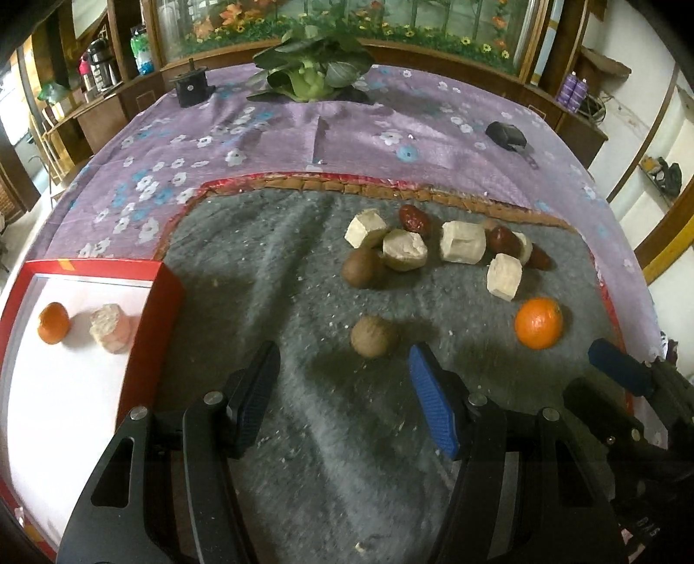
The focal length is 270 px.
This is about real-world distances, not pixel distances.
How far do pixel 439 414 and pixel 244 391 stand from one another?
0.06 m

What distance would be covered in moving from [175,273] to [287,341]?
9.4 cm

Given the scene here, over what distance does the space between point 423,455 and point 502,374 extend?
6.8cm

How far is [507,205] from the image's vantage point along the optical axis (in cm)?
20.4

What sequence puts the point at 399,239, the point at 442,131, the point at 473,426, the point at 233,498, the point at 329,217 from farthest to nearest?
the point at 442,131 > the point at 329,217 > the point at 399,239 > the point at 473,426 > the point at 233,498

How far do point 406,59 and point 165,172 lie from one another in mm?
1154

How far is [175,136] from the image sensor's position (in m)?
0.27

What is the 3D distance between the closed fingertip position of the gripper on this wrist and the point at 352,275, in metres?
0.04

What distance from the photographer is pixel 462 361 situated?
0.457ft

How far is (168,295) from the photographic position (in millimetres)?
130

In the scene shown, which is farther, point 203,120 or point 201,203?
point 203,120

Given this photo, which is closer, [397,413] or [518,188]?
[397,413]

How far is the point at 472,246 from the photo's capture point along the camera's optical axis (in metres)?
0.15

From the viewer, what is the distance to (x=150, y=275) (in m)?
0.14

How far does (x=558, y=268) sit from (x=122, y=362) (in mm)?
333

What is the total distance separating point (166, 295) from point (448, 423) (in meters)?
0.15

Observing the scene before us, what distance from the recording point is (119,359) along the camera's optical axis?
0.12 meters

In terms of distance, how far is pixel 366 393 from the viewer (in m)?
0.13

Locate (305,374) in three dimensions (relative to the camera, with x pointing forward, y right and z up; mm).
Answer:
(131, -20, -47)

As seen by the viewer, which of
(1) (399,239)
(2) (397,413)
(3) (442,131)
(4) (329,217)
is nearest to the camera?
(2) (397,413)

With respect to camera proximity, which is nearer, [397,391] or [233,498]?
[233,498]

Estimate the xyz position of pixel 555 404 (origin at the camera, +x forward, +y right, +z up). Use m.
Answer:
(0.123, 0.142, -0.081)

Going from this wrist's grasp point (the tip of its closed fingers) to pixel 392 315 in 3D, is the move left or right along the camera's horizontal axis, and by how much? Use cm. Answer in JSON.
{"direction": "right", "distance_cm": 2.8}

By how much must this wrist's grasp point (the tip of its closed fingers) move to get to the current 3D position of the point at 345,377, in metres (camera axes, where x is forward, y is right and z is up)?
(0.001, 0.001, -0.014)

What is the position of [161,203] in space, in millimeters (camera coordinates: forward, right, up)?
(199, -169, 74)

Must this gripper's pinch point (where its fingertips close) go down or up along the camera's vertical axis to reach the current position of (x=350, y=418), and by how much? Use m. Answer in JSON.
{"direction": "down", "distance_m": 0.032}

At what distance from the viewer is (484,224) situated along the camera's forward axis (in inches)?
6.80
